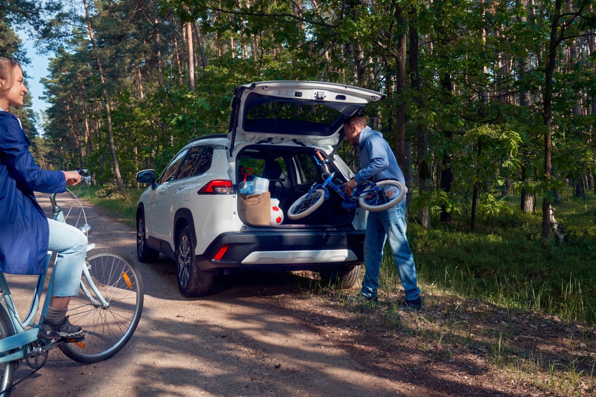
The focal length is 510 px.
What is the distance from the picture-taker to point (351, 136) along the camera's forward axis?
19.5 ft

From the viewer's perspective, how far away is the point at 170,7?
33.1ft

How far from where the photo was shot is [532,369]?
3963 mm

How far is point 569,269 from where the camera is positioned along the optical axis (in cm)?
959

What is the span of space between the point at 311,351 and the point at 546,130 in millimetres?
7038

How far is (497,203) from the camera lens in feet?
31.0

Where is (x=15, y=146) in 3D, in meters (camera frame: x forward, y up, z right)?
(3.03, 0.31, -1.67)

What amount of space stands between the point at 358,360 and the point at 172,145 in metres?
16.8

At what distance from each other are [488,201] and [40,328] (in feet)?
26.6

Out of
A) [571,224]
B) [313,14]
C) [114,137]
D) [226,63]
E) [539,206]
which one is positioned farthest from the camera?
[114,137]

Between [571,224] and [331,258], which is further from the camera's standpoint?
[571,224]

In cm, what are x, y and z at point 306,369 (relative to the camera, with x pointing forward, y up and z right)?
(405, -135, 7)

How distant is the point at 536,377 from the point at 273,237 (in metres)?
2.75

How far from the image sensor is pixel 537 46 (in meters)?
10.2

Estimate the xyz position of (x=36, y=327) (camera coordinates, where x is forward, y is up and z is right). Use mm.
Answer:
(3408, -858, -1746)

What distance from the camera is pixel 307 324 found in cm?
525

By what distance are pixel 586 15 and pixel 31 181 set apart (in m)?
9.29

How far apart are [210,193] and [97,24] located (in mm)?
27444

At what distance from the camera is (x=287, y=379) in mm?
3832

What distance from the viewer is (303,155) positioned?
676 cm

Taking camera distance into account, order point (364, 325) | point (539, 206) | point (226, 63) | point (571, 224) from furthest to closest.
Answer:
point (539, 206), point (571, 224), point (226, 63), point (364, 325)

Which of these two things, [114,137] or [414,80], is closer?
[414,80]

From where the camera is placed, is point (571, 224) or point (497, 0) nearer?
point (497, 0)
